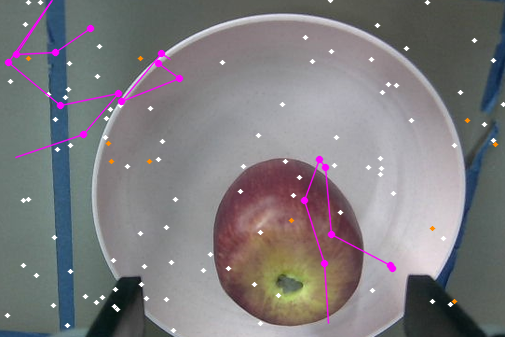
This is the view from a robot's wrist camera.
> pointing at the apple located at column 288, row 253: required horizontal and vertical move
Right: 0.3 inches, up: 0.1 inches
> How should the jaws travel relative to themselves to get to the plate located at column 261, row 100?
Left: 0.1 inches, up: 2.6 inches, forward: 3.5 inches
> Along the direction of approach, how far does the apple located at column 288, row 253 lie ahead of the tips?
About 1.0 inches
